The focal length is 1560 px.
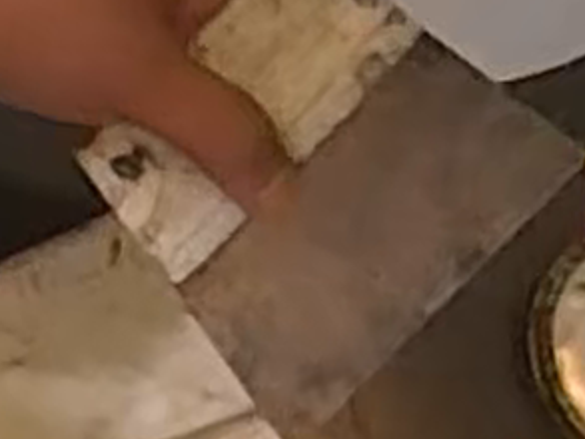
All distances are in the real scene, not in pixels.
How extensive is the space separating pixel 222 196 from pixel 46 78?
58 millimetres

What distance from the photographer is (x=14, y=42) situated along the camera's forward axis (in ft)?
1.24

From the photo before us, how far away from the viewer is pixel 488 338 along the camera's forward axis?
24.32 inches

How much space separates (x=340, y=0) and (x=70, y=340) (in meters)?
0.22

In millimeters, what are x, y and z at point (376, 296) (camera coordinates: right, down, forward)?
(22, 20, 426)

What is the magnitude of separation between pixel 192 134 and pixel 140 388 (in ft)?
0.71

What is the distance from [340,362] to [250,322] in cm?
3.0

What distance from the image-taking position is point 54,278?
0.59 meters

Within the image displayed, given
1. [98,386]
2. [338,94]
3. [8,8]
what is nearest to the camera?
[8,8]

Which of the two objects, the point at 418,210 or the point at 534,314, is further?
the point at 534,314

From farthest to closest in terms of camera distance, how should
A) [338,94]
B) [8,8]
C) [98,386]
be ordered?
[98,386], [338,94], [8,8]

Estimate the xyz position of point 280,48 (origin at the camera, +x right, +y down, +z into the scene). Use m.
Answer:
(-0.003, -0.045, 0.409)

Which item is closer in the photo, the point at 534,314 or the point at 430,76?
the point at 430,76

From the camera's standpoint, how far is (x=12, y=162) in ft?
2.06

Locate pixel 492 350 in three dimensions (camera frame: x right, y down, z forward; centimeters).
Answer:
(7.5, 5.0, 61.7)

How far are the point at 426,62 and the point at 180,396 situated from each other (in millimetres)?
209

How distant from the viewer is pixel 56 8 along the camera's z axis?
1.234ft

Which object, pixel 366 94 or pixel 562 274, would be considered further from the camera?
pixel 562 274

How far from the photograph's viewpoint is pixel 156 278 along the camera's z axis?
1.925 feet

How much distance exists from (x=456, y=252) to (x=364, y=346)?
35 millimetres

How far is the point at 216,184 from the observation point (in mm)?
408

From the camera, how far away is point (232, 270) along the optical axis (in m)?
0.41

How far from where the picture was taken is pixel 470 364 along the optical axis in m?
0.62
